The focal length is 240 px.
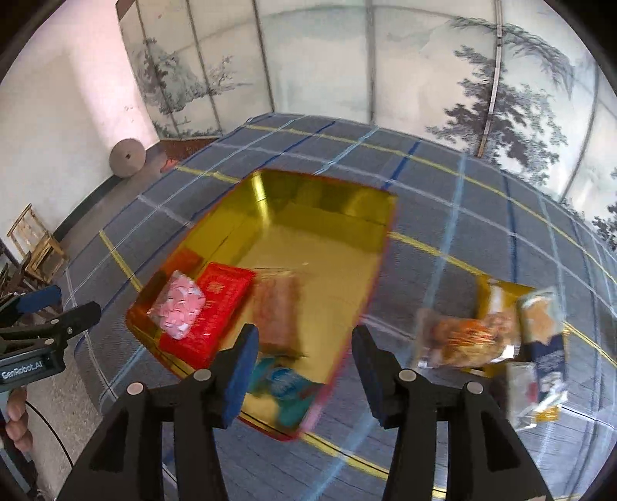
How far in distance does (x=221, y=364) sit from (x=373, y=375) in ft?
0.189

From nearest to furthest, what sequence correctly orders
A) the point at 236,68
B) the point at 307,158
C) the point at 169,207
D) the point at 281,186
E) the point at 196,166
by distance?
the point at 281,186 → the point at 169,207 → the point at 307,158 → the point at 196,166 → the point at 236,68

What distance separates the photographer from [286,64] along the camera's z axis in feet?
2.576

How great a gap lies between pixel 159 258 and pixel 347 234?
0.777 ft

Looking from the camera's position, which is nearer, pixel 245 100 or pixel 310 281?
pixel 310 281

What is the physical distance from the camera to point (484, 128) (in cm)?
57.3

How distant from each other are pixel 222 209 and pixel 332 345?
18.1 centimetres

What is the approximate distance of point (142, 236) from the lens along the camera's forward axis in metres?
0.302

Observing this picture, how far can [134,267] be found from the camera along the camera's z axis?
0.263 metres

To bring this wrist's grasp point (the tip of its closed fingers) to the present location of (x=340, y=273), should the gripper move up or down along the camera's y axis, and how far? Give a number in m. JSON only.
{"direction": "up", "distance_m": 0.030}

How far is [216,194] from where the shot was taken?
1.116 feet

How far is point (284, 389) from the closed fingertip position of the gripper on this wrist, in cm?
4.9

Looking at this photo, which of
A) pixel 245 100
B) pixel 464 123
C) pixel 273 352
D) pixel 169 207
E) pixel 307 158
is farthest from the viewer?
pixel 245 100

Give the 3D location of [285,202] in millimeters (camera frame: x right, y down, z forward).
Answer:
(-23, -82, 298)

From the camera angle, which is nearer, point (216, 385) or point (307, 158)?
point (216, 385)

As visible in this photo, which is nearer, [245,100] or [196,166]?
[196,166]

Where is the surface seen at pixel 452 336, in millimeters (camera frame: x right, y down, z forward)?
(115, 54, 151)

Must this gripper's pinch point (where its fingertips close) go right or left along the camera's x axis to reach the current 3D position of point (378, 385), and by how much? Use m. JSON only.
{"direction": "right", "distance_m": 0.025}

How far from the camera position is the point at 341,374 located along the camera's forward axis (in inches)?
6.70

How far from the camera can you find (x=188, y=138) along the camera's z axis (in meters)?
1.494

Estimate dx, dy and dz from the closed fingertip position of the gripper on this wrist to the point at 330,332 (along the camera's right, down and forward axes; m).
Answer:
(0.021, 0.018, 0.064)

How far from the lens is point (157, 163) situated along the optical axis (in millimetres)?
2087

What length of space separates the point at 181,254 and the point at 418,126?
98.0 centimetres

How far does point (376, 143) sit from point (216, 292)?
0.403 metres

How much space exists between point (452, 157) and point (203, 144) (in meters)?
1.671

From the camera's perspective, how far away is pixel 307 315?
0.674 ft

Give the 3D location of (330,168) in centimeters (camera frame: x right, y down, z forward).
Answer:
(4.2, -15.6, 35.2)
